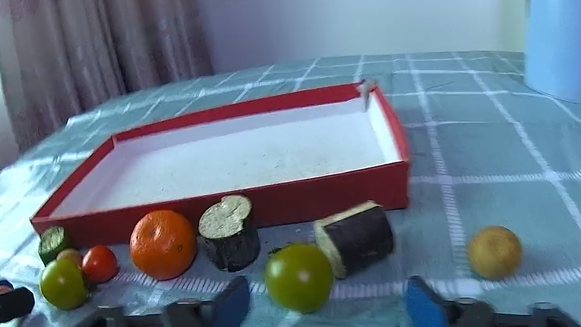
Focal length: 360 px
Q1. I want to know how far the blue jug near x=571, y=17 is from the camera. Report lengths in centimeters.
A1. I'd say 33.5 cm.

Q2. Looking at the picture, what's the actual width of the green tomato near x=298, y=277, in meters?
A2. roughly 0.035 m

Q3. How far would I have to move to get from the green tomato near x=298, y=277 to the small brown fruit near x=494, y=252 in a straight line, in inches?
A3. Straight line: 3.9 in.

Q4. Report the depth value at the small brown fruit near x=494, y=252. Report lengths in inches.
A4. The depth is 6.6 in.

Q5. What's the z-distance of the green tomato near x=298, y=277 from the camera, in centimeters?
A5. 16.6 cm from the camera.

